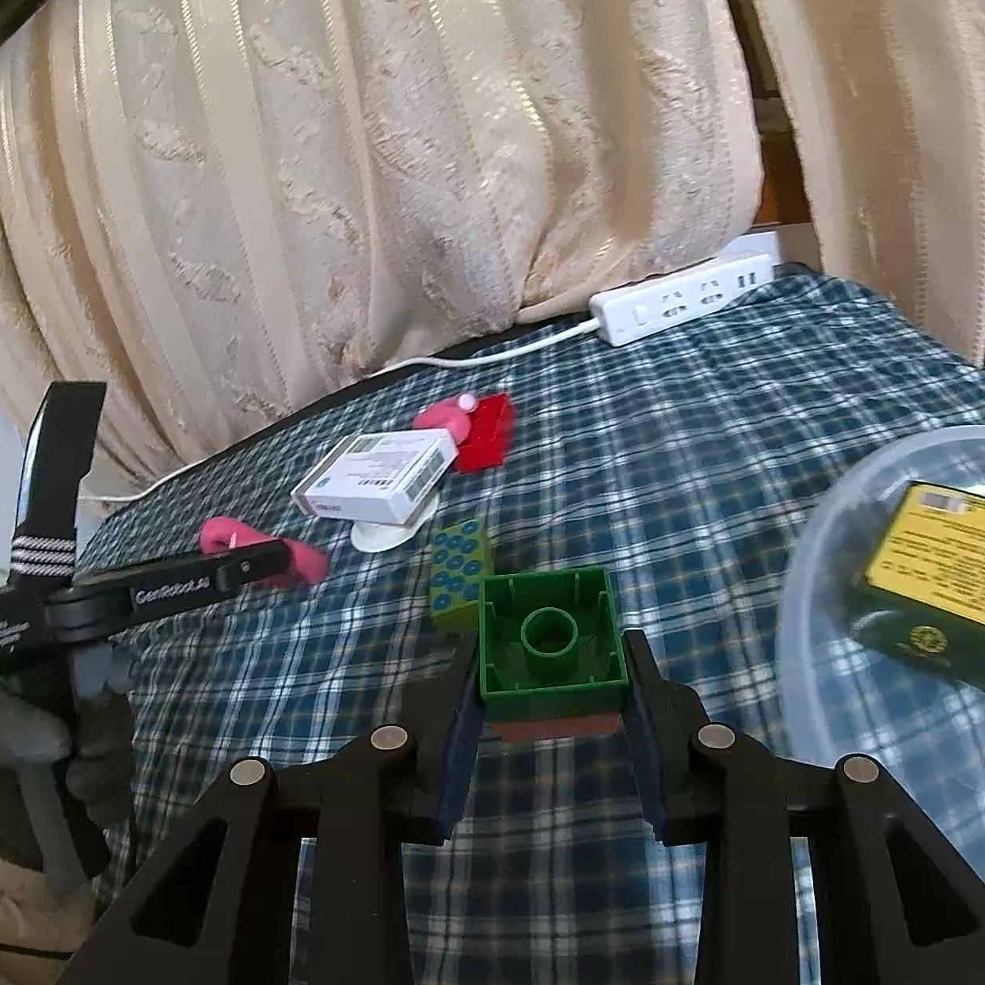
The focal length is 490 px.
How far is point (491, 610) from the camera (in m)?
0.113
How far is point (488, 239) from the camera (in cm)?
38.5
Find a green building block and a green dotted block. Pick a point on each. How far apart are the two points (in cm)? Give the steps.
Green building block: pixel (525, 640), depth ≈ 10.1 cm
Green dotted block: pixel (459, 548), depth ≈ 24.2 cm
Difference in the image plane ≈ 4.4 cm
Depth difference = 24.2 - 10.1 = 14.1 cm
Straight-line distance = √(difference in the image plane² + depth difference²) = √(4.4² + 14.1²) = 14.8 cm
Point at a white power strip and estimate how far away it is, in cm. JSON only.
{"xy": [644, 309], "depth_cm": 39.0}
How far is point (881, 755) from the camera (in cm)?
12.2
